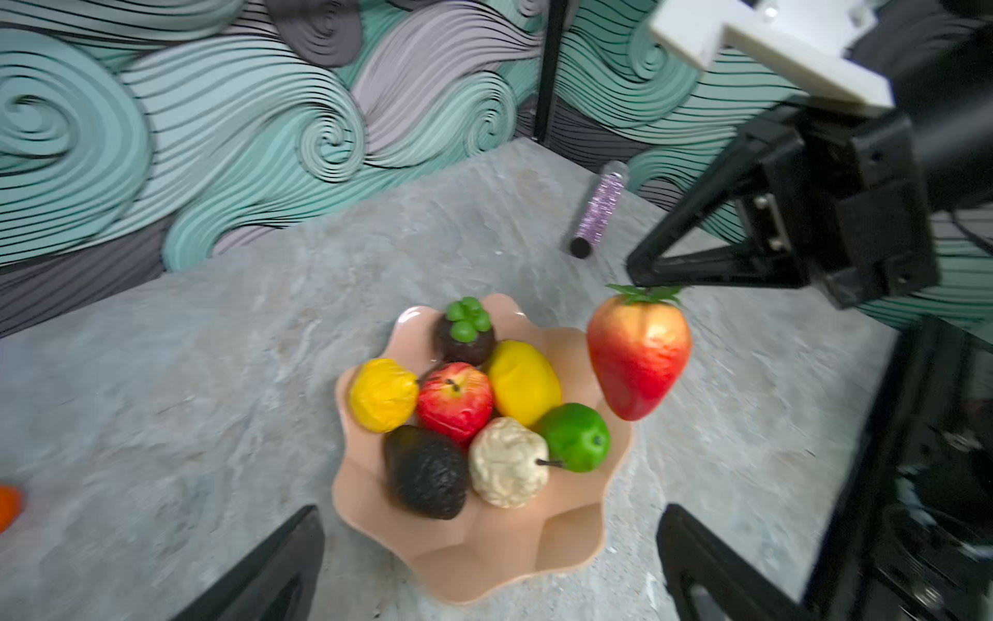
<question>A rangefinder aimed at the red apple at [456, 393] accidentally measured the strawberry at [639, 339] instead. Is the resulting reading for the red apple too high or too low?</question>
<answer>too low</answer>
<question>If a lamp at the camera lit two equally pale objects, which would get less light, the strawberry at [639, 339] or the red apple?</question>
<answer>the red apple</answer>
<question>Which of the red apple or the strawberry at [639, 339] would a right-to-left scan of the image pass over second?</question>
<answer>the red apple</answer>
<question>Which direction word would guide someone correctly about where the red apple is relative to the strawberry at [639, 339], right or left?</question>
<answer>left</answer>
